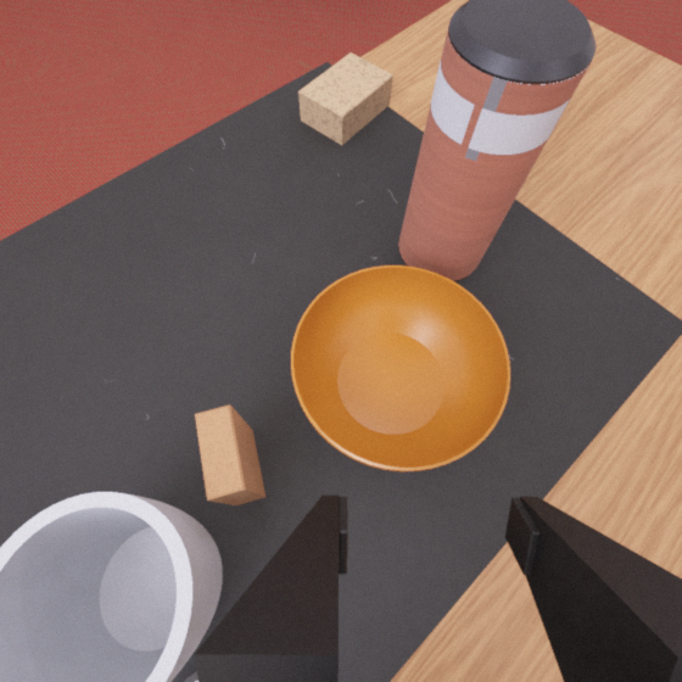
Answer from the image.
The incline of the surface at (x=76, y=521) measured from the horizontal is 88°.
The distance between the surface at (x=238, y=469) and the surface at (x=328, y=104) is 25 centimeters.
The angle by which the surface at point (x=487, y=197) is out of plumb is 0°.
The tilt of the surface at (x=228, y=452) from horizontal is 0°.
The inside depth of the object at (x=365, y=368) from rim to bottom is 4 centimeters.
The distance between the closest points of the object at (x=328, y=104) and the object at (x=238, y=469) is 22 centimeters.
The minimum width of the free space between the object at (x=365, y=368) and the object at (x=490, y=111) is 2 centimeters.
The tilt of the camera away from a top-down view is 24°.
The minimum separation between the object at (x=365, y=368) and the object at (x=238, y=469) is 3 centimeters.
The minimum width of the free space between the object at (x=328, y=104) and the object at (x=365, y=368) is 14 centimeters.
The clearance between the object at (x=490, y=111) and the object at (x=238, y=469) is 13 centimeters.
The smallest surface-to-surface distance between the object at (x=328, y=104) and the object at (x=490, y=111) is 9 centimeters.
